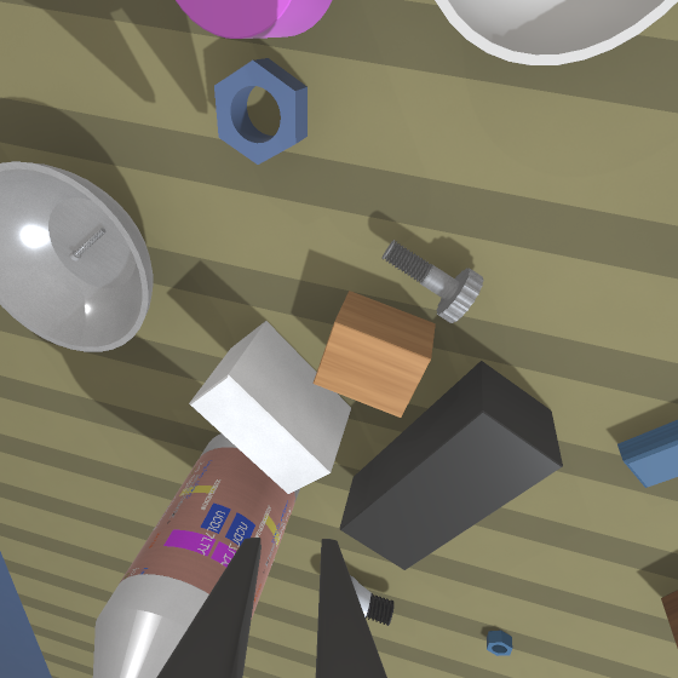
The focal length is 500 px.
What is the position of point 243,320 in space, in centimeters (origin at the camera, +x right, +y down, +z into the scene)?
(-5.0, -1.0, 26.4)

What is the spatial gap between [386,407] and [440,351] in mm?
41

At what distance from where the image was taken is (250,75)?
18.5cm

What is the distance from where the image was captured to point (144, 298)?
0.231 m

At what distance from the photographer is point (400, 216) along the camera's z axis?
21.7 cm

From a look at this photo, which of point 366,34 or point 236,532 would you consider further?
point 236,532

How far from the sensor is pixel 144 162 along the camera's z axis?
0.231 meters

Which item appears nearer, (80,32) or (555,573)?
(80,32)

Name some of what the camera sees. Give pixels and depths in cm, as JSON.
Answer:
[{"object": "bowl", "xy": [47, 271], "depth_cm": 26.5}, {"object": "box", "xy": [274, 409], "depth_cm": 23.0}, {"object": "block", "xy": [375, 354], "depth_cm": 21.8}, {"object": "nut", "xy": [239, 116], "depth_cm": 20.1}, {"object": "bolt", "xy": [438, 281], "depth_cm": 21.1}, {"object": "bottle", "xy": [189, 559], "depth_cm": 23.3}]

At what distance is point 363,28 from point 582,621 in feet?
1.202

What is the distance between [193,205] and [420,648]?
0.365m

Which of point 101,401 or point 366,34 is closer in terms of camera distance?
point 366,34

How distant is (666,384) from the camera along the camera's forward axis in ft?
0.755

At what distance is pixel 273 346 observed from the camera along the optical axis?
0.253 meters

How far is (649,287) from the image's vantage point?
20.9 centimetres

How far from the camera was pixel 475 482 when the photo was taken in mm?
234

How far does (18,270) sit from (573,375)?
0.282m

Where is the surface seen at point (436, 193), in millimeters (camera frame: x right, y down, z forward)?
(41, -61, 209)
